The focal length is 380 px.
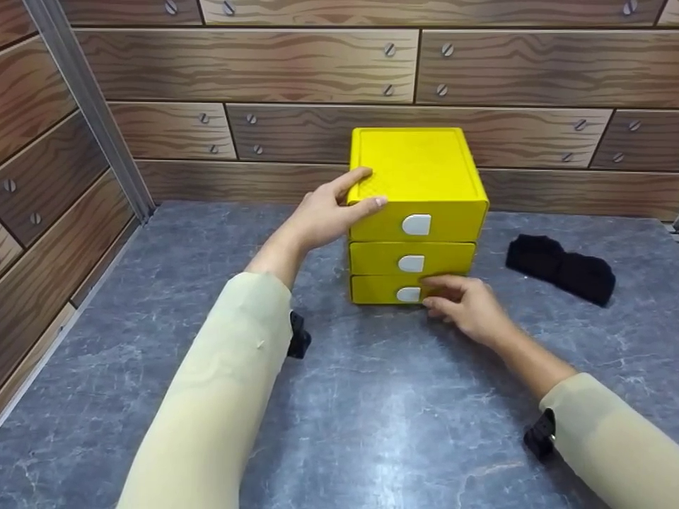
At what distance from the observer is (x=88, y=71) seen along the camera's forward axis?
701 millimetres

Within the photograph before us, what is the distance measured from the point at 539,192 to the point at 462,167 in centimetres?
33.4

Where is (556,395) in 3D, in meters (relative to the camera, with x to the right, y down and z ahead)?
(0.246, 0.160, 0.427)

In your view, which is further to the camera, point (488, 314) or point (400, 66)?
point (400, 66)

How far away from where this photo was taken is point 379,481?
1.555 ft

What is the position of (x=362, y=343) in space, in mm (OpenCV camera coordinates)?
(37, 140, 609)

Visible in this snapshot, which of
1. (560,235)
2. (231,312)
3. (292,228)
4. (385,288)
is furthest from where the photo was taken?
(560,235)

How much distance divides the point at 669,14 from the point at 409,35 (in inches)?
15.20

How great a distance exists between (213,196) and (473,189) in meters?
0.596

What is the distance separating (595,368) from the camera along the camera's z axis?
56.1 centimetres

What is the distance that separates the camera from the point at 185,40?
25.50 inches

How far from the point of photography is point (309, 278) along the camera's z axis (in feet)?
2.327

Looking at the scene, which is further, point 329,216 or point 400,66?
point 400,66

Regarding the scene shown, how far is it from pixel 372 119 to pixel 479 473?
0.587 m

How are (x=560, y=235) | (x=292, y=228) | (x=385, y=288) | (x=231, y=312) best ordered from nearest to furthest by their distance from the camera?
1. (x=231, y=312)
2. (x=292, y=228)
3. (x=385, y=288)
4. (x=560, y=235)

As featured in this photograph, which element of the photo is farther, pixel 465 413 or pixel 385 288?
pixel 385 288

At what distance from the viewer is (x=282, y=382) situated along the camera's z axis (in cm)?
57.2

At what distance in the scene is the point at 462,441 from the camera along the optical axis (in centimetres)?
49.9

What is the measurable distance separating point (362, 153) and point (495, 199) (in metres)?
0.368

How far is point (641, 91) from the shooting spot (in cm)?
62.0

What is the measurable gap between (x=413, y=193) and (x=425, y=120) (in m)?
0.260

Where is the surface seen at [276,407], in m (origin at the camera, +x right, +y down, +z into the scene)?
(-0.087, 0.214, 0.547)

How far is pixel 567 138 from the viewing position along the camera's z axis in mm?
696
